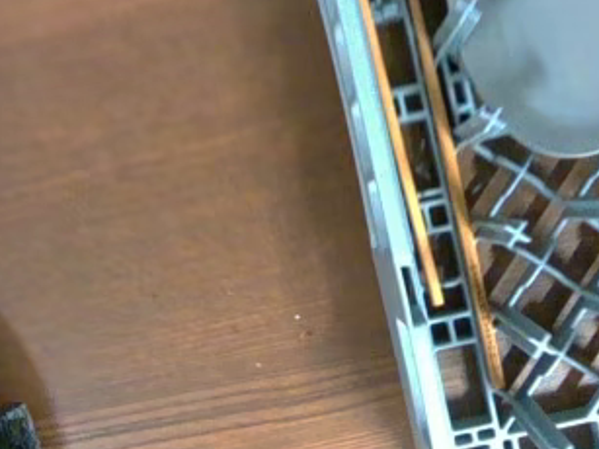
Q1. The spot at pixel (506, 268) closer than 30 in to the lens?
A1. yes

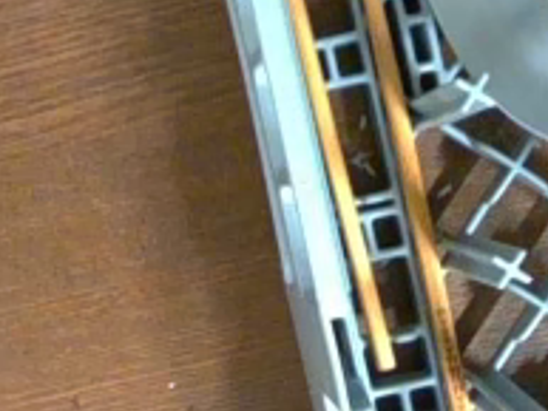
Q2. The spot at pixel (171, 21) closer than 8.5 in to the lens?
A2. no

